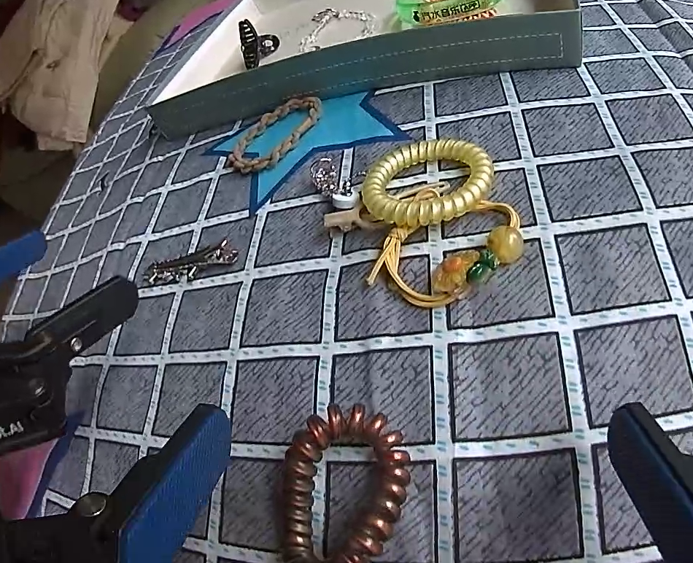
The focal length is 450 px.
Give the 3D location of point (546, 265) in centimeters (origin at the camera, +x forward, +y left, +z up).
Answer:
(15.0, -7.1, 0.6)

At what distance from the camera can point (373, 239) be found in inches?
7.30

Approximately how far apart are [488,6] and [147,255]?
25.6cm

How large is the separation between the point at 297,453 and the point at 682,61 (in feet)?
0.898

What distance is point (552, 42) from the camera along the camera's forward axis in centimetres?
19.2

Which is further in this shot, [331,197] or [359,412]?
[331,197]

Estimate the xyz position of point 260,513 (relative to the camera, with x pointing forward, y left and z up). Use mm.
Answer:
(141, 33, -81)

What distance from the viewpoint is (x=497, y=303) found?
0.150m

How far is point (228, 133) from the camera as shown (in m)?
0.284

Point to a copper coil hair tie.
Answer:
(346,502)

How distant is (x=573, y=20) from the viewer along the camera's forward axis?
6.97 inches

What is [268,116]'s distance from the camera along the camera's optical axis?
264mm

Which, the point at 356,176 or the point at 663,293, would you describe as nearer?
the point at 663,293

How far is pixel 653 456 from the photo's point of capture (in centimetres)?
7.0

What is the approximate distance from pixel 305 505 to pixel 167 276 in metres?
0.147

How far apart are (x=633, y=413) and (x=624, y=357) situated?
4.4 cm

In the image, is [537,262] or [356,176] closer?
[537,262]

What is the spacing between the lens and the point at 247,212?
0.229 meters
